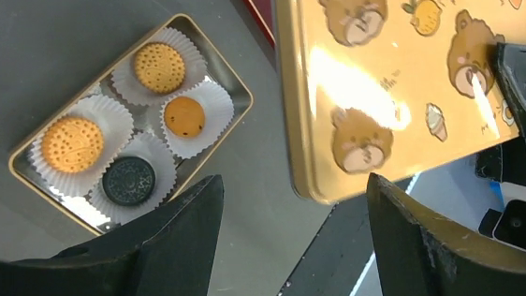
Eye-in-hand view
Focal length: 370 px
For the white paper cup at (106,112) and the lid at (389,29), the object farther from the fingertips of the gripper is the white paper cup.
Horizontally in the image, the orange cookie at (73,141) is, relative to the lid, to the left.
The orange cookie is the target; the vertical direction the lid needs to travel in the image is down.
In terms of distance from the viewer, the orange cookie is, compared with the lid, farther.
